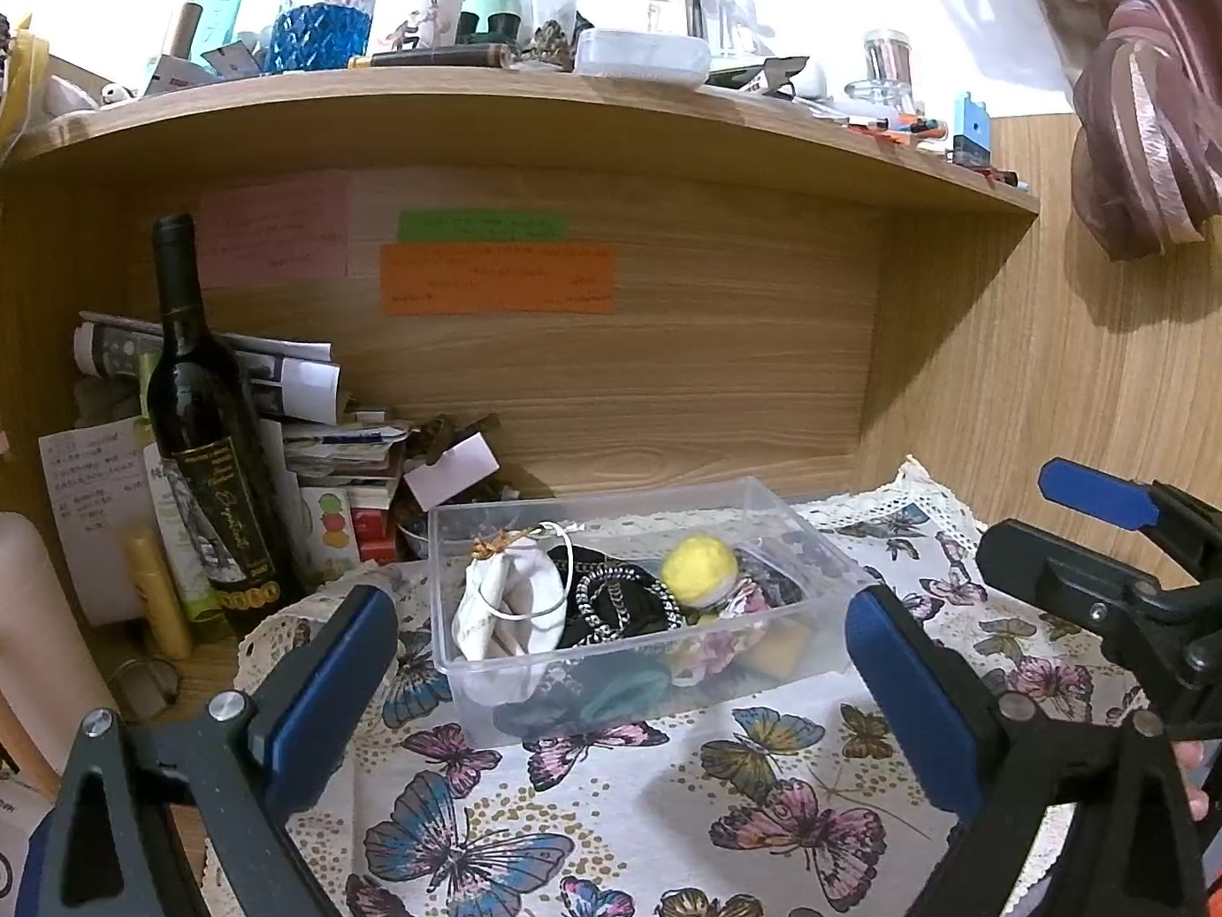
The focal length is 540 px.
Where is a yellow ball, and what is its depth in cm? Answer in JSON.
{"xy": [698, 573], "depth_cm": 31.4}
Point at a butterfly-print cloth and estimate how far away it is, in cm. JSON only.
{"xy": [698, 856], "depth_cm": 19.8}
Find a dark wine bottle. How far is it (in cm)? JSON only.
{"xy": [197, 393], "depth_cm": 23.8}
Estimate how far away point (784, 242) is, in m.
0.516
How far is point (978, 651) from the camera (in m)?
0.323
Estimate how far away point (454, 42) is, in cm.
23.4
